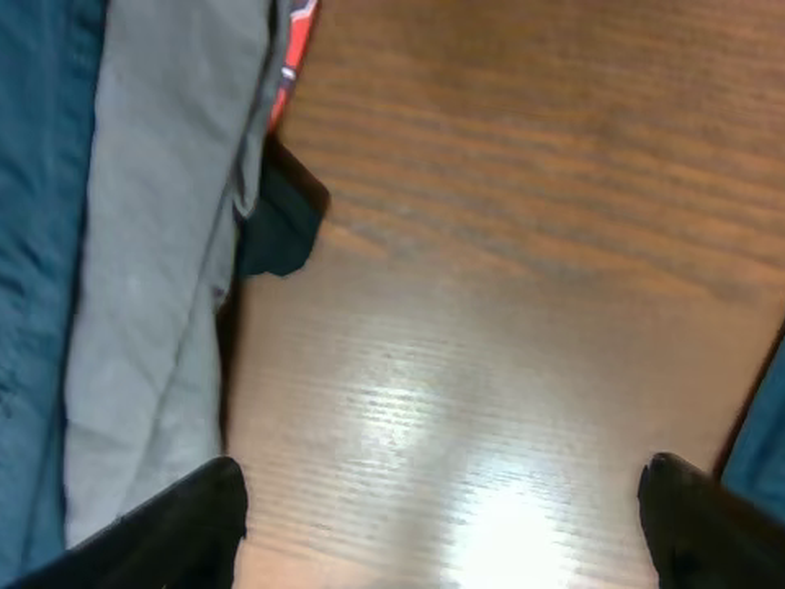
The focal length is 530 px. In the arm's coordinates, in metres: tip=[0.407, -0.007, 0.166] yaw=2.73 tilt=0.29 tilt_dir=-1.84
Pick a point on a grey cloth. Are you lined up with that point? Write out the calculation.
Grey cloth: at (190, 58)
Where the gripper would land: (458, 302)
Error right in the picture ≈ -0.112 m
Error up in the picture ≈ 0.107 m
Picture right, in the arm's axes = (cos(yaw), sin(yaw)) = (cos(2.73), sin(2.73)) = (-0.916, 0.400)
Picture up, in the arm's axes = (-sin(yaw), cos(yaw)) = (-0.400, -0.916)
Move = error right × picture right + error up × picture up = -0.112 × (-0.916, 0.400) + 0.107 × (-0.400, -0.916) = (0.060, -0.143) m
Goal = tip + move = (0.407, -0.007) + (0.060, -0.143) = (0.467, -0.150) m
Distance to move = √(0.060² + (-0.143)²) = 0.155 m
Lined up (within 0.02 m)? 0.155 ≥ 0.02, so no
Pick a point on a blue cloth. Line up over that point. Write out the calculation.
Blue cloth: at (8, 51)
Where the gripper would land: (458, 302)
Error right in the picture ≈ -0.182 m
Error up in the picture ≈ 0.108 m
Picture right, in the arm's axes = (cos(yaw), sin(yaw)) = (cos(2.73), sin(2.73)) = (-0.916, 0.400)
Picture up, in the arm's axes = (-sin(yaw), cos(yaw)) = (-0.400, -0.916)
Move = error right × picture right + error up × picture up = -0.182 × (-0.916, 0.400) + 0.108 × (-0.400, -0.916) = (0.124, -0.172) m
Goal = tip + move = (0.407, -0.007) + (0.124, -0.172) = (0.531, -0.179) m
Distance to move = √(0.124² + (-0.172)²) = 0.212 m
Lined up before the move (within 0.02 m)? 0.212 ≥ 0.02, so no
